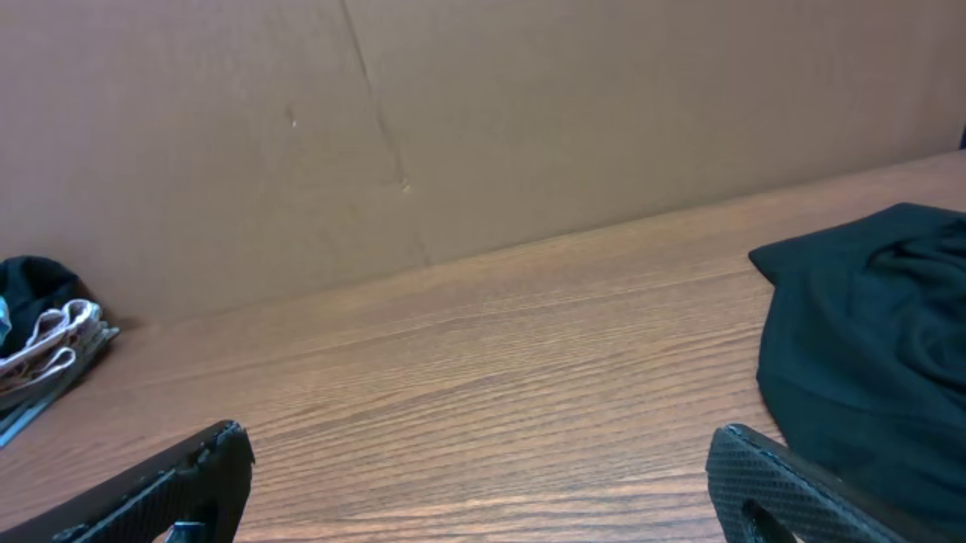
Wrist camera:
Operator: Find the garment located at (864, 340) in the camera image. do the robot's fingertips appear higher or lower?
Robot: lower
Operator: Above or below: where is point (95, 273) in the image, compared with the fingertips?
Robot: above
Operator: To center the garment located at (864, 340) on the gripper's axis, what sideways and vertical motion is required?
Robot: right by 25.2 centimetres; down by 10.3 centimetres
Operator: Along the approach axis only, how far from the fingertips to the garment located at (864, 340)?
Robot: about 20.0 centimetres
